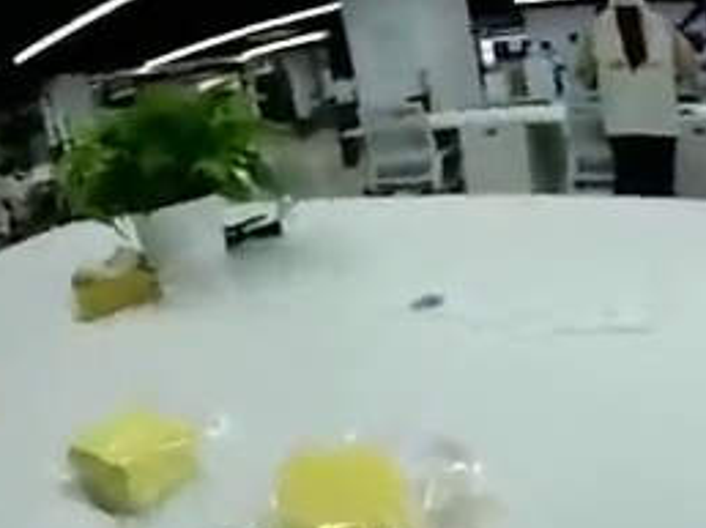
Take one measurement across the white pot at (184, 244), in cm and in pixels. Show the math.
Physical span ≈ 12.6 cm
Opposite edges: (145, 255), (222, 236)
Apparent span = √((222 - 145)² + (255 - 236)²) = 79 px
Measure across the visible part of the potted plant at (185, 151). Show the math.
Physical span ≈ 27.0 cm
Opposite edges: (124, 232), (227, 97)
Apparent span = √((227 - 124)² + (232 - 97)²) = 170 px
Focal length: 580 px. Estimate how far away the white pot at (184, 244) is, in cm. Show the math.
Depth = focal length × physical span / apparent span = 580 × 12.6 / 79 = 92.5 cm
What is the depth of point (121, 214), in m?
0.887
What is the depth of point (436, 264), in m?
0.768
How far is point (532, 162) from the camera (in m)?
2.847
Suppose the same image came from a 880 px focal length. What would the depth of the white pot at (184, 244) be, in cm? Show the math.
Depth = focal length × physical span / apparent span = 880 × 12.6 / 79 = 140.4 cm
